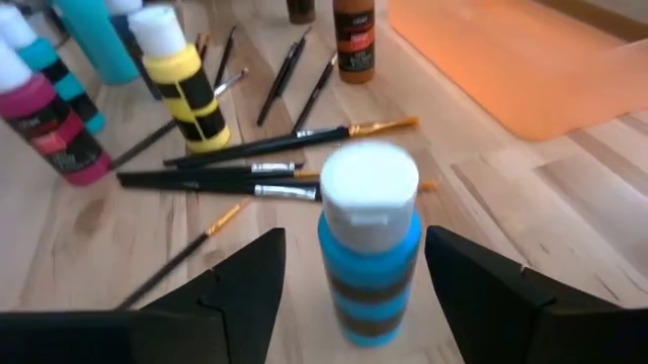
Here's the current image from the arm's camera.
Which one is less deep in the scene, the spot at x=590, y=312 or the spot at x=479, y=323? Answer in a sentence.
Between the spot at x=590, y=312 and the spot at x=479, y=323, the one closer to the camera is the spot at x=590, y=312.

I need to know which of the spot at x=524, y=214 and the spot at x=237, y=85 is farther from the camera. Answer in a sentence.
Comparing the spot at x=524, y=214 with the spot at x=237, y=85, the object at greater depth is the spot at x=237, y=85.

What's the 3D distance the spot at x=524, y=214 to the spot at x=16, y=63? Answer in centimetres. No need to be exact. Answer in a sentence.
In the real scene, the spot at x=524, y=214 and the spot at x=16, y=63 are separated by 31 cm, point to point.

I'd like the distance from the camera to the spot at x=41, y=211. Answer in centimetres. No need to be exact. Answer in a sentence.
Measured from the camera, the spot at x=41, y=211 is 23 cm away.

